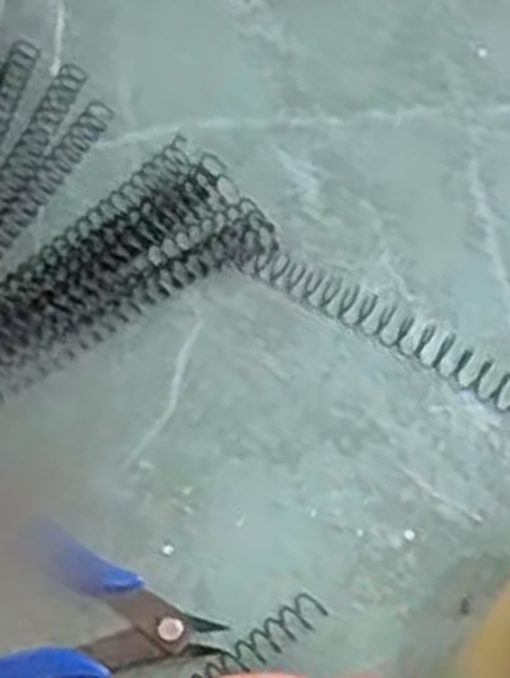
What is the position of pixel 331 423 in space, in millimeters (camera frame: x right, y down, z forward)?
(28, 31, 448)

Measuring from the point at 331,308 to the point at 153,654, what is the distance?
0.499 ft

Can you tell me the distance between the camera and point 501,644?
0.36m

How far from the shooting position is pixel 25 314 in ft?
1.50

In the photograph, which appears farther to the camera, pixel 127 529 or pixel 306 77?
pixel 306 77

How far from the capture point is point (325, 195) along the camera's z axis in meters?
0.50

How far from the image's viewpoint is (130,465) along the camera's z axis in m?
0.44

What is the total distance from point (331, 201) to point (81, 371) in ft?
0.42

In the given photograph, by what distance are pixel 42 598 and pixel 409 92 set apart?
271 millimetres

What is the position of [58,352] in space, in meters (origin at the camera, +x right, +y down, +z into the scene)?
(-0.074, 0.005, 0.456)

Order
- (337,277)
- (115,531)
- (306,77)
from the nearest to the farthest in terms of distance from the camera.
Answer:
(115,531), (337,277), (306,77)

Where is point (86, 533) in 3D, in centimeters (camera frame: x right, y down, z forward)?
(-5.9, 6.9, 42.2)

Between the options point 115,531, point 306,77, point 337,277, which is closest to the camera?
point 115,531

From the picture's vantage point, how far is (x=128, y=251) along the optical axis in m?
0.48

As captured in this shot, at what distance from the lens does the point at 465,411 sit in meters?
0.45

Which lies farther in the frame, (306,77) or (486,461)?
(306,77)

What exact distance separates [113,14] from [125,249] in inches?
5.36

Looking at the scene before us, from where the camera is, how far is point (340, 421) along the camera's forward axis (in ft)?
1.47

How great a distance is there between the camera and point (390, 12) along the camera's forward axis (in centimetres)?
56.0

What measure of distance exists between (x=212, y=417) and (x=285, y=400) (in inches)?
1.10

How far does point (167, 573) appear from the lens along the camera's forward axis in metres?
0.41
